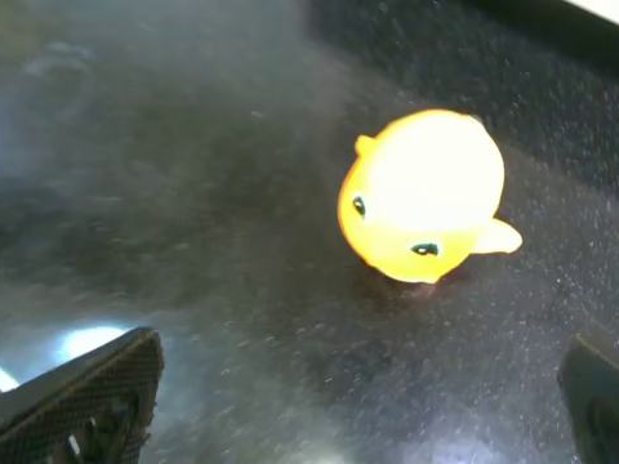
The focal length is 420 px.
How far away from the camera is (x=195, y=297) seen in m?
0.28

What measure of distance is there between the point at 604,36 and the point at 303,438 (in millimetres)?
361

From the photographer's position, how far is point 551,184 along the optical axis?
10.86 inches

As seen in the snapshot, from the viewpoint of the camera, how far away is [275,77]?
32.4 cm

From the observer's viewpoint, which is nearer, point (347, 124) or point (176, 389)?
point (176, 389)

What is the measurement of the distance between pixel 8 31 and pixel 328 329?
359 millimetres

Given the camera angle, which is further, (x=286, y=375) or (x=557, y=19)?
(x=557, y=19)

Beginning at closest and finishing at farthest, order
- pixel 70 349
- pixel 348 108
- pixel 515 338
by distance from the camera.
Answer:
pixel 515 338, pixel 70 349, pixel 348 108

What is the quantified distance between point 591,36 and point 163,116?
0.33 m

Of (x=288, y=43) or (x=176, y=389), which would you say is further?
(x=288, y=43)

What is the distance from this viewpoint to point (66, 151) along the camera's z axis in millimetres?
319

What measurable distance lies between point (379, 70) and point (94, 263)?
24.7 centimetres

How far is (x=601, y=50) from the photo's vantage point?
30.2 cm

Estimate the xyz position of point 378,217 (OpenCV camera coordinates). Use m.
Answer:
(0.024, -0.005, 0.145)

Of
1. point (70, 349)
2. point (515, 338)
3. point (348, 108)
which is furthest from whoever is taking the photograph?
point (348, 108)

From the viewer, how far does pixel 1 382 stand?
0.27m

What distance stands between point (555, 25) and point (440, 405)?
29.8cm

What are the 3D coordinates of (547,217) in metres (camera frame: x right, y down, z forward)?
(0.160, -0.010, 0.269)

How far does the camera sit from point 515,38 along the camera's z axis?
31.4 cm

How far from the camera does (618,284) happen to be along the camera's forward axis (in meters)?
0.25

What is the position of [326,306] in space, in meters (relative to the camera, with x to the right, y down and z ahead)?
(0.011, 0.047, 0.265)

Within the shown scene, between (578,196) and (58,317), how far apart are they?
1.162ft

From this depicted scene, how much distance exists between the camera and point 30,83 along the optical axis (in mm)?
341
